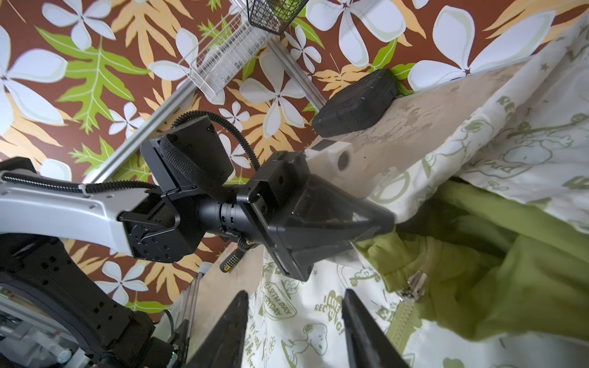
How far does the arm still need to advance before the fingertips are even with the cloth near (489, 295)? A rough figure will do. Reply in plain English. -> The axial distance from the jaws to the cloth near (489, 295) is 0.02 m.
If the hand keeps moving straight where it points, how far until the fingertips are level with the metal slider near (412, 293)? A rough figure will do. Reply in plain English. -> The approach depth from the fingertips to the metal slider near (412, 293) is about 0.02 m.
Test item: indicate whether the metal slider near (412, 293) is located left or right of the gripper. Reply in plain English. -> From the hand's current position, the metal slider near (412, 293) is to the right.
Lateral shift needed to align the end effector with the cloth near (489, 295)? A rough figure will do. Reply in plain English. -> Measured sideways from the fingers, the position of the cloth near (489, 295) is 0.12 m to the right.
